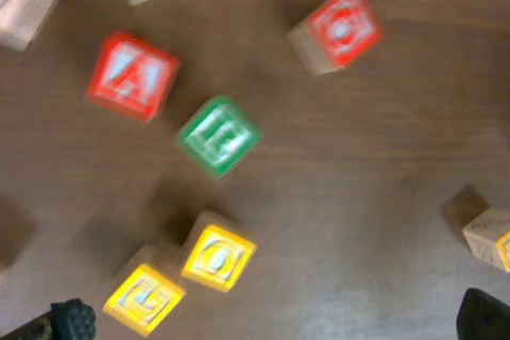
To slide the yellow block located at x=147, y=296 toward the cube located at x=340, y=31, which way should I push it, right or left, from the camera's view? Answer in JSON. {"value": "right"}
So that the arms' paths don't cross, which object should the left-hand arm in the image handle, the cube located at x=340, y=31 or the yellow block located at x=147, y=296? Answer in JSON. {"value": "the yellow block"}
